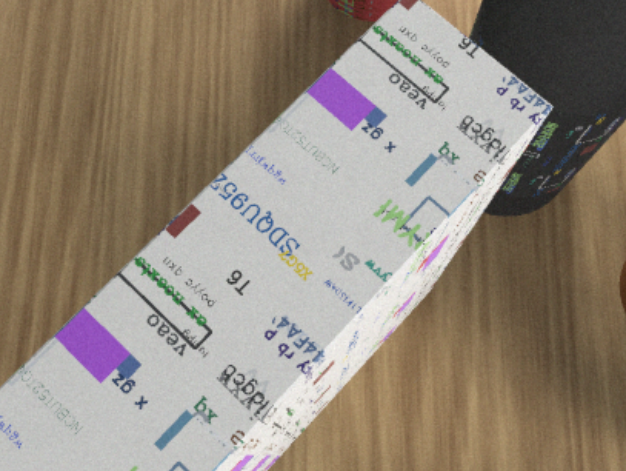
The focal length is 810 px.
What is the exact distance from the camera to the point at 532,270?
48.9 cm

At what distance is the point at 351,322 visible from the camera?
211mm

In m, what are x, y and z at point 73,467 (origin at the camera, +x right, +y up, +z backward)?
(-0.059, -0.057, -0.202)

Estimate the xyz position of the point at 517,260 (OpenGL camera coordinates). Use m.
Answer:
(0.125, -0.015, -0.491)

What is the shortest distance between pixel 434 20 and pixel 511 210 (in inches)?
10.60

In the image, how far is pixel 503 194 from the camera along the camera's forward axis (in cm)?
46.0

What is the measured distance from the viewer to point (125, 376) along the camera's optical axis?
207mm

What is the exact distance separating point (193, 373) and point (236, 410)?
1.4cm

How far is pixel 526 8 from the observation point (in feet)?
0.996

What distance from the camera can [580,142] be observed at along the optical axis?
38.0cm

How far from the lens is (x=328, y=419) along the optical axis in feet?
1.533

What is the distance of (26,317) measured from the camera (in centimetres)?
48.4
